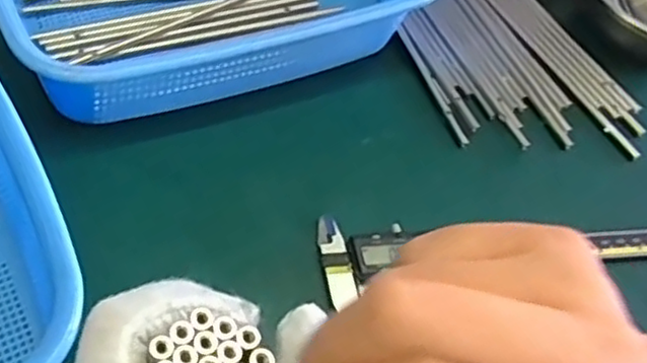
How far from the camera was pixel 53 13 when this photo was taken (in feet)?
1.474

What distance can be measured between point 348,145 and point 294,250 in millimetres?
85

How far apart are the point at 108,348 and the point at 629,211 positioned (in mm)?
399

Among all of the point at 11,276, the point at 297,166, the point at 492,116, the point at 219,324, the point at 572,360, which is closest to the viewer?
the point at 572,360

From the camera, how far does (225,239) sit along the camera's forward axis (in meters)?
0.412

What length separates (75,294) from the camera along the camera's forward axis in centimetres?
29.5

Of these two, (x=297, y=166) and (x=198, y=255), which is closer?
(x=198, y=255)

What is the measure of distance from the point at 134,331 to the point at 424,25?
0.398 metres

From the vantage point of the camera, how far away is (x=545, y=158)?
0.486 meters

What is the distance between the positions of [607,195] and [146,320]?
0.386 metres

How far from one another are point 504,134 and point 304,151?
133mm

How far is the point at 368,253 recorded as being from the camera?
406 mm

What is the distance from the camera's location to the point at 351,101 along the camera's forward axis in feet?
1.570

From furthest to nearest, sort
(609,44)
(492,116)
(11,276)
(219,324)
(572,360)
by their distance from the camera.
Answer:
(609,44) → (492,116) → (11,276) → (219,324) → (572,360)

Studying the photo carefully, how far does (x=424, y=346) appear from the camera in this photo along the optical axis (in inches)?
5.49

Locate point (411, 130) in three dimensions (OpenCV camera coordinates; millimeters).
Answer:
(55, -34, 479)

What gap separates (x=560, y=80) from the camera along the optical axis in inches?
20.60

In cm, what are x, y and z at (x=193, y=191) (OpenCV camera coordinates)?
(-8.0, 0.6, 42.0)

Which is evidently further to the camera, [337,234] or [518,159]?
[518,159]

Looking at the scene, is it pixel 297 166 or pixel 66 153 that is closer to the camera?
pixel 66 153

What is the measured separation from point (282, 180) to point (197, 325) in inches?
10.80

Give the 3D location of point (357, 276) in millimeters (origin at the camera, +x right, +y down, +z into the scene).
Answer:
(17, 53, 401)

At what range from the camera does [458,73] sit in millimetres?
505
